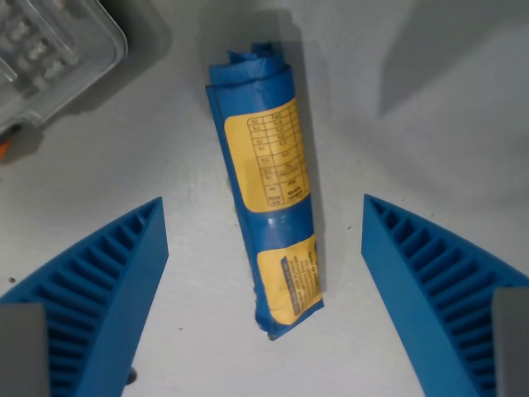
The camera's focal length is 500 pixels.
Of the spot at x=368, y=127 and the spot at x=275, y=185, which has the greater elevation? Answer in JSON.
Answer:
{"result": "spot at x=275, y=185"}
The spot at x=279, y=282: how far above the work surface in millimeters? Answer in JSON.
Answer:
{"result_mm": 26}
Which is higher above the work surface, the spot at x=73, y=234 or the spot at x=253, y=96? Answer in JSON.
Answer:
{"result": "spot at x=253, y=96"}
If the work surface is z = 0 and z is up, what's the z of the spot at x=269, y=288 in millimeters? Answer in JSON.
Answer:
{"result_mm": 26}
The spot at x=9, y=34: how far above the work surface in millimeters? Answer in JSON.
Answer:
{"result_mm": 17}
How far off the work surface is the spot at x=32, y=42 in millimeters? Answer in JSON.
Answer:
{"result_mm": 17}
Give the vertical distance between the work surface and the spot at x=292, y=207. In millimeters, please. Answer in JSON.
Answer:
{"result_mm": 26}
